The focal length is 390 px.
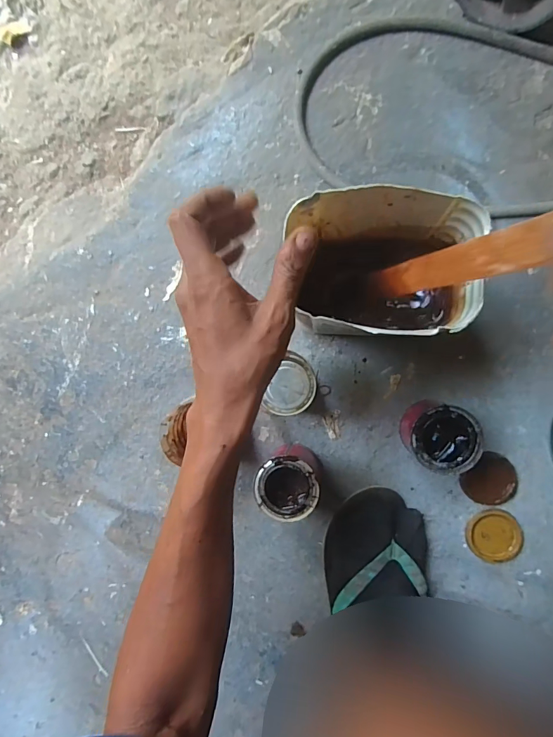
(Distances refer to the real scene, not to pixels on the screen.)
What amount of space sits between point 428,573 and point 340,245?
0.415 metres

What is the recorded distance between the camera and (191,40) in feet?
2.067

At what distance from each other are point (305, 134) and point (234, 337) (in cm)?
37.1

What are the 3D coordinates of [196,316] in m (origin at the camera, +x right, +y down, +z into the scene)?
(-0.053, -0.035, 0.264)

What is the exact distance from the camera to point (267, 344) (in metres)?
0.260

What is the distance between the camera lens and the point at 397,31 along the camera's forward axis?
0.488 m

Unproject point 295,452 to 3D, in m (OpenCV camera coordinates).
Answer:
(0.024, 0.107, 0.501)

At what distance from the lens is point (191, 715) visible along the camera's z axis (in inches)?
11.22

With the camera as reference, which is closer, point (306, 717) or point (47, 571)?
point (306, 717)

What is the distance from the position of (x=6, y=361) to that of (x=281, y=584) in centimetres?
50.5

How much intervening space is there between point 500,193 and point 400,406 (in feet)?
0.933

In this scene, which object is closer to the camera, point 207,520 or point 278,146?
point 207,520

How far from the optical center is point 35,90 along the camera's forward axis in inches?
27.67

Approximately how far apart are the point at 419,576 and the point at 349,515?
98mm

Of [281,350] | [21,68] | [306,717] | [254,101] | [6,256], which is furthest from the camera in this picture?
[21,68]

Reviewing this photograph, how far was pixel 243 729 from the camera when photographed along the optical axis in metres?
0.463

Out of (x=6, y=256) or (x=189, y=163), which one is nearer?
(x=189, y=163)

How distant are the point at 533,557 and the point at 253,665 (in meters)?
0.370

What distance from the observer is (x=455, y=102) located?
48.0cm

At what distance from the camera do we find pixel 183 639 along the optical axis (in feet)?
0.916

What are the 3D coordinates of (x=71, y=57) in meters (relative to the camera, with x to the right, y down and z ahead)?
(-0.360, -0.546, 0.691)

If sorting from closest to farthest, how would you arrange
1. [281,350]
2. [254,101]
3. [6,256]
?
[281,350]
[254,101]
[6,256]

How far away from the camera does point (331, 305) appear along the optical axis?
1.542ft
